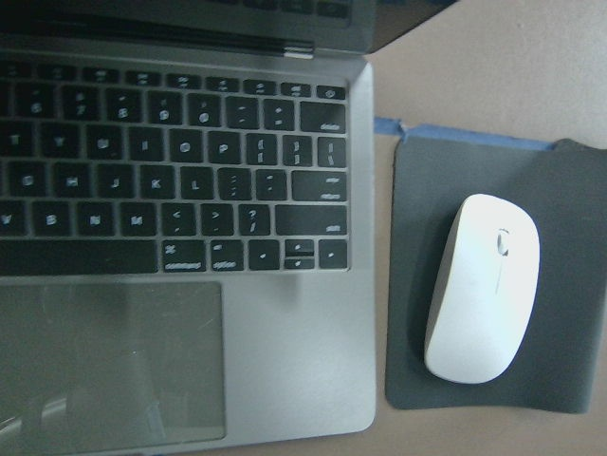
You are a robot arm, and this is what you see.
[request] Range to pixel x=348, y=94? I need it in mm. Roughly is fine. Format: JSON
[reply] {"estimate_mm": 244}
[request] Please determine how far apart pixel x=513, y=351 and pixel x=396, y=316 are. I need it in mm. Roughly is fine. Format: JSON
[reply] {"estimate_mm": 72}
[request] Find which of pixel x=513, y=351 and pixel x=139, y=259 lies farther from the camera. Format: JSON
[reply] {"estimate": "pixel x=513, y=351"}
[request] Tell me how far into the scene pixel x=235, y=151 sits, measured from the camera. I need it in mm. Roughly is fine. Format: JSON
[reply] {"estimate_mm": 230}
